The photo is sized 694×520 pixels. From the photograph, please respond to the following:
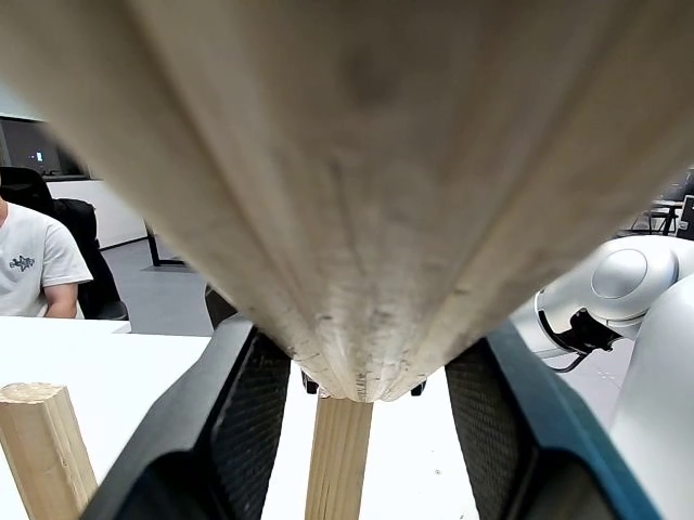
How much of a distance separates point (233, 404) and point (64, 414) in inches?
7.88

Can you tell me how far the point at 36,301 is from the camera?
937 millimetres

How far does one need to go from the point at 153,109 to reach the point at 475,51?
0.094ft

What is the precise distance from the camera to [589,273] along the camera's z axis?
0.275 meters

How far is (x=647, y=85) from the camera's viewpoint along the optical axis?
0.090ft

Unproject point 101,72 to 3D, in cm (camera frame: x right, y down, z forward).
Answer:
(-2.2, -1.8, 2.8)

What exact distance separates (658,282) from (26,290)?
133.3 cm

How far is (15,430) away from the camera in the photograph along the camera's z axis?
17.6 centimetres

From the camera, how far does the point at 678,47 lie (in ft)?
0.084

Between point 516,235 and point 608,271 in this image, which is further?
point 608,271

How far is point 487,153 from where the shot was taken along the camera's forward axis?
0.105 feet

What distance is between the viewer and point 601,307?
271 mm

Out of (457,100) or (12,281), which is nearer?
(457,100)

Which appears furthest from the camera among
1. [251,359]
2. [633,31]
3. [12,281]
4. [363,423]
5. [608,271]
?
[12,281]

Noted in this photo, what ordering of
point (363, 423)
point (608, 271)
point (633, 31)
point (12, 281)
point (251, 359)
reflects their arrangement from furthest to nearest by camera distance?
point (12, 281) > point (608, 271) > point (363, 423) > point (251, 359) > point (633, 31)

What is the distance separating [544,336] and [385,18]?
0.351m

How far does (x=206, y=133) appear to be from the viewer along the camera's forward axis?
0.104ft

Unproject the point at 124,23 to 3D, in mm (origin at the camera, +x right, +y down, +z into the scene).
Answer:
(-19, -21, 26)

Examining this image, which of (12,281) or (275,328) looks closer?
(275,328)

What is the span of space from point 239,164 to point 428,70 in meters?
0.020

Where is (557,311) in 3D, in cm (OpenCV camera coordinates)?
(18.7, 2.8, 30.5)

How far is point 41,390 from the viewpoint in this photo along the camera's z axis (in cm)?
18.6
